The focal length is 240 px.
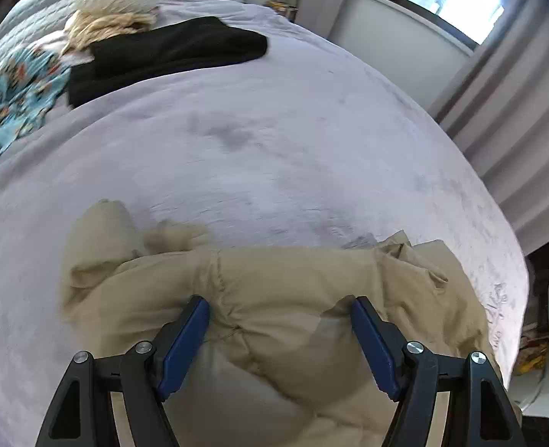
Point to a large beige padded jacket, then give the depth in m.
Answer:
(278, 305), 0.132 m

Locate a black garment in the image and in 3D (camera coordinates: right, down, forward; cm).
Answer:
[171,52], at (-22.9, -38.2, 38.7)

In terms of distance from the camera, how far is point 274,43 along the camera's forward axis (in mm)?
597

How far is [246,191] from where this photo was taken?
280 millimetres

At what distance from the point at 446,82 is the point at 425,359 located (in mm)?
1225

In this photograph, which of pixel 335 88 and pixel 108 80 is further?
pixel 335 88

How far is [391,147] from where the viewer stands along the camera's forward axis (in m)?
0.399

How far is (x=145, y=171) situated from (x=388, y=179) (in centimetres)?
35.8

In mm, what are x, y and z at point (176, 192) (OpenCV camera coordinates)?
(-115, -37, 259)

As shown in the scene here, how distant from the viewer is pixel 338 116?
409 mm

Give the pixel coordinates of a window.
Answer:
(454,3)

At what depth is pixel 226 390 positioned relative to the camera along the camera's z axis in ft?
0.383

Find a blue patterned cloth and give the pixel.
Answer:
[15,98]

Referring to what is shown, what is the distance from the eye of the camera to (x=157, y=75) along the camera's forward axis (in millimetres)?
370

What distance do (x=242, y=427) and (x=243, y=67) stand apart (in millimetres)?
595

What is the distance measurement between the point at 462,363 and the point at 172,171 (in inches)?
12.47

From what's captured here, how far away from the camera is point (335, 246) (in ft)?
0.880

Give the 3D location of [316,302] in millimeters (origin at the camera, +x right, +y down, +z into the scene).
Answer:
(25, 47, 134)

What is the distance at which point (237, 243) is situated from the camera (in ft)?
0.810

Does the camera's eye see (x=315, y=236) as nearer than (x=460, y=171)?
Yes

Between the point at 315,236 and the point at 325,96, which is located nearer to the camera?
the point at 315,236

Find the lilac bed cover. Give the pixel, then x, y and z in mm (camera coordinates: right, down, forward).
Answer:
(263, 136), at (-16, -127, 333)
